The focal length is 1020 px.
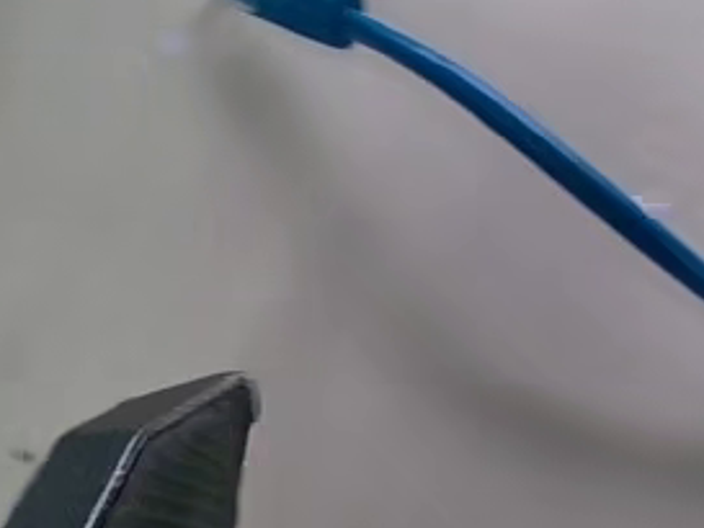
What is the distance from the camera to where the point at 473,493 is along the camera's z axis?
0.143 m

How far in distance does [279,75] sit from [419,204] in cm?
3.9

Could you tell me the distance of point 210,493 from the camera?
8.8 centimetres

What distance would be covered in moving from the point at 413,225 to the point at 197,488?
90mm

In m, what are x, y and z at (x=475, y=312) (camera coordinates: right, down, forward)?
(0.019, 0.008, 0.159)

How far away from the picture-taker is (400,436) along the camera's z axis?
0.149 meters

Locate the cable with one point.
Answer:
(645,227)

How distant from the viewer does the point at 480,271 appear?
162mm

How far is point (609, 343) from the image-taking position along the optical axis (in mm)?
152

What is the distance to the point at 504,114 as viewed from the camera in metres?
0.161

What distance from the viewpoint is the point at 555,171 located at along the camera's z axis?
15.6 cm

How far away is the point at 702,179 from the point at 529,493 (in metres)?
0.060

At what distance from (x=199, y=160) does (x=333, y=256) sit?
0.033 metres

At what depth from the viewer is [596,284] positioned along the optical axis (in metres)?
0.157

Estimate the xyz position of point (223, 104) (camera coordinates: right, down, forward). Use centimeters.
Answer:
(-2.3, -2.8, 19.0)
